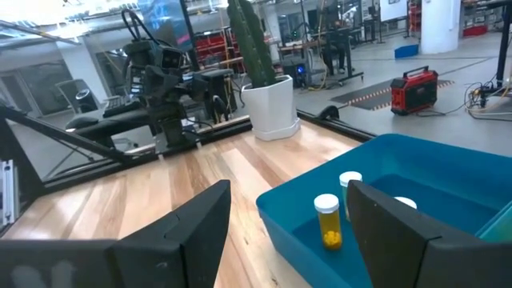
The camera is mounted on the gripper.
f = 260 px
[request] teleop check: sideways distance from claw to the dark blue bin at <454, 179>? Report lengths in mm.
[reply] About 245 mm to the right.
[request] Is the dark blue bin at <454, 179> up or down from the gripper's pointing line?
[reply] Go down.
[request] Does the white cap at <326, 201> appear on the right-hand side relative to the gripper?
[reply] yes
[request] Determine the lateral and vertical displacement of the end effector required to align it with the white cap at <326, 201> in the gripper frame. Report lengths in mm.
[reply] The gripper should go 62 mm to the right and 103 mm down.
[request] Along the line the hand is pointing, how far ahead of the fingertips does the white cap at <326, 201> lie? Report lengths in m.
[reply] Something like 0.149 m.
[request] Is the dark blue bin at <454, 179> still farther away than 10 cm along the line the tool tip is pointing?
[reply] yes
